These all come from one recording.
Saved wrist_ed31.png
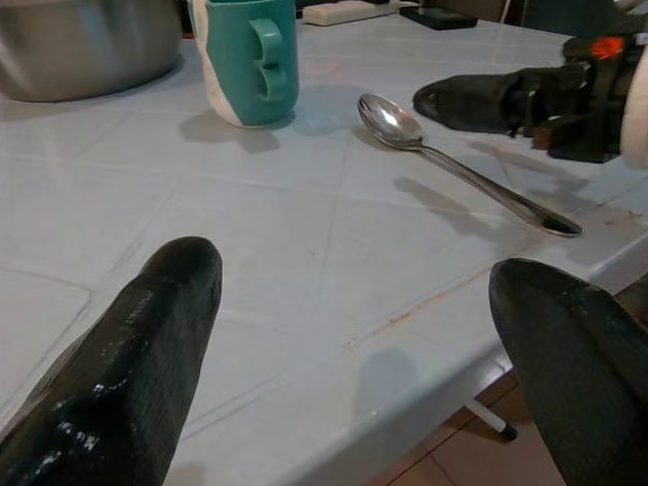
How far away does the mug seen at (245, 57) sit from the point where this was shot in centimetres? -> 28.7 cm
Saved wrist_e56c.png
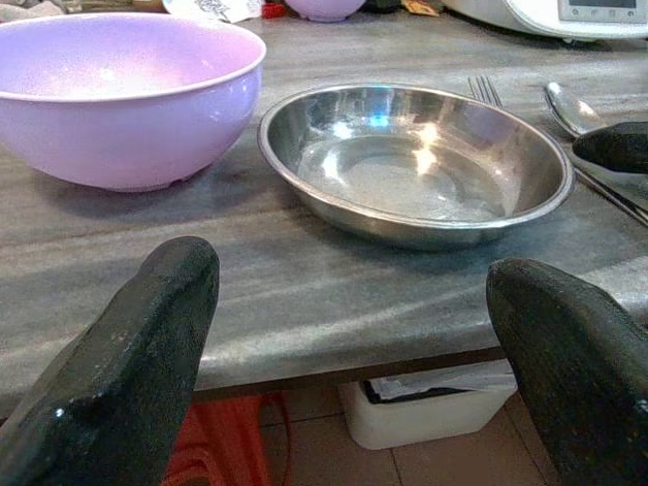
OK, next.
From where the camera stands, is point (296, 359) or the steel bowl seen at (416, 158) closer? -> point (296, 359)
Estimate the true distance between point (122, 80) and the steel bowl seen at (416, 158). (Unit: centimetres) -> 18.2 cm
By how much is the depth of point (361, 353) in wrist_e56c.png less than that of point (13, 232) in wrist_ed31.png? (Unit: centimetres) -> 8.6 cm
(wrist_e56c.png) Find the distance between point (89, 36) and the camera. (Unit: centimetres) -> 24.2 cm
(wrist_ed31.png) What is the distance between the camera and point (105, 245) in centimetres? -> 22.9 cm
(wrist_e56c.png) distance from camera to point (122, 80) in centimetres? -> 25.0 cm
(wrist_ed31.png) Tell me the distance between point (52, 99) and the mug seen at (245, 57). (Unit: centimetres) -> 25.7 cm
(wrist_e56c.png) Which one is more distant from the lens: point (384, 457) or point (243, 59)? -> point (384, 457)
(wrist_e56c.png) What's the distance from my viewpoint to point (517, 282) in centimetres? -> 8.7 cm
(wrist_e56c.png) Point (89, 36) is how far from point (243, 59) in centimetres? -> 9.6 cm
